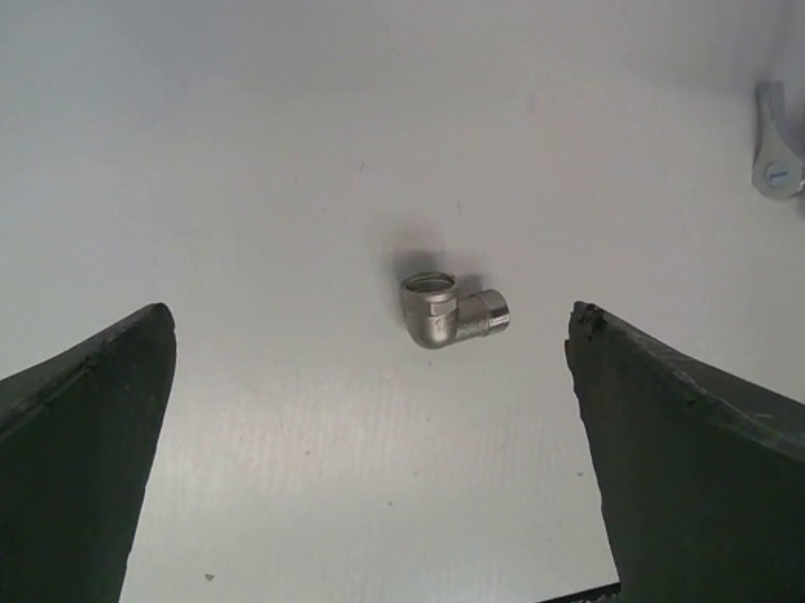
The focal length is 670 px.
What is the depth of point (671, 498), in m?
0.097
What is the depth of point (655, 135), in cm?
34.6
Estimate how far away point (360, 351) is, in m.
0.289
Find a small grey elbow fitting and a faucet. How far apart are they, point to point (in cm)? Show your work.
Small grey elbow fitting: at (448, 320), depth ≈ 28.1 cm
Faucet: at (799, 169), depth ≈ 37.3 cm
Difference in the image plane ≈ 22.2 cm
Depth difference = 37.3 − 28.1 = 9.2 cm
Straight-line distance = √(difference in the image plane² + depth difference²) = √(22.2² + 9.2²) = 24.0 cm
